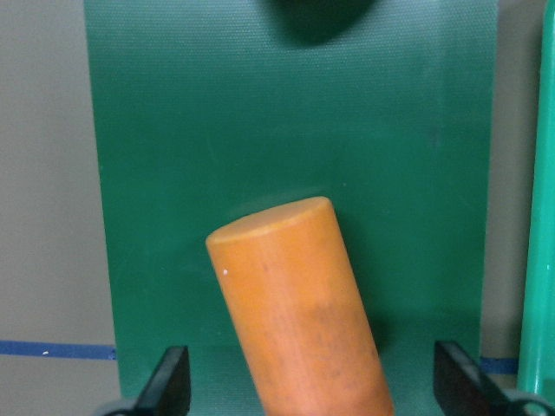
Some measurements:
Which sits in front relative to the camera, the spot at x=103, y=43 or the spot at x=495, y=284? Answer: The spot at x=103, y=43.
What's the distance between the spot at x=110, y=154 and the spot at x=103, y=43? Answer: 4.1 centimetres.
Which one is less deep in the scene, the spot at x=43, y=307 or the spot at x=351, y=401? Answer: The spot at x=351, y=401.
